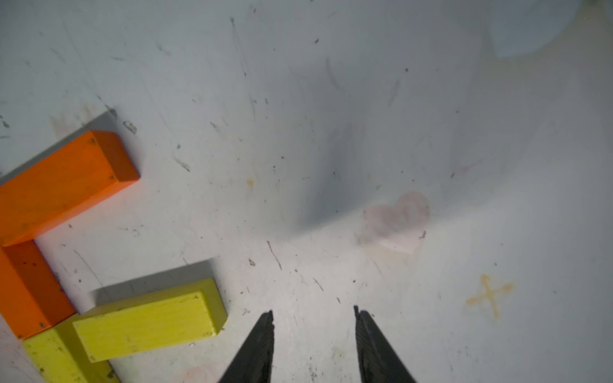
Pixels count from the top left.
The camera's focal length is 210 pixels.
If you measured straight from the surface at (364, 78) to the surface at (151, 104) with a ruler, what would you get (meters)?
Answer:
About 0.120 m.
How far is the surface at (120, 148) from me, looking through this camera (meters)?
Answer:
About 0.125 m.
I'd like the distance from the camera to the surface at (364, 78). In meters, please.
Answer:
About 0.112 m.
